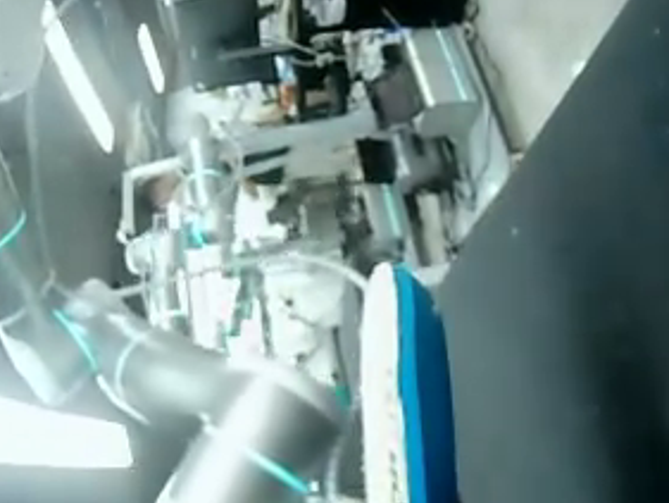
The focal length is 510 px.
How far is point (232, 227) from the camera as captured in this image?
6.338 feet

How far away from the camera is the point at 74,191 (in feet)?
14.233

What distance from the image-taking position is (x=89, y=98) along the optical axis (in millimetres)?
3935

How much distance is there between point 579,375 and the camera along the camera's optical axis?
26.6cm

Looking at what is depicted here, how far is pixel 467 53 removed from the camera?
188.0cm

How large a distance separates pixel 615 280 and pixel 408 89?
1.779 metres

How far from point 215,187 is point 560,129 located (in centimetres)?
171.5

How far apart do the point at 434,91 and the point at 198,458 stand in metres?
1.710

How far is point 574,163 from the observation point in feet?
0.801

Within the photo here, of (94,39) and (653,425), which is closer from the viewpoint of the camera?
(653,425)

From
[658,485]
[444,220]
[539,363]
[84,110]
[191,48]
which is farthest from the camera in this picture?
[84,110]

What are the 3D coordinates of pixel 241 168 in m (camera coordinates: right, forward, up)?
(-0.385, 2.035, 0.346)

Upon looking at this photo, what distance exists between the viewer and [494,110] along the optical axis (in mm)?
1787

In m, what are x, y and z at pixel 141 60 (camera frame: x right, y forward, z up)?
(-2.381, 5.494, 2.339)

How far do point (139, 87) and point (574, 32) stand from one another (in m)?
5.452

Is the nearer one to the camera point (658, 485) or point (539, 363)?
point (658, 485)

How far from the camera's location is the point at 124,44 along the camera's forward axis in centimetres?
536.2
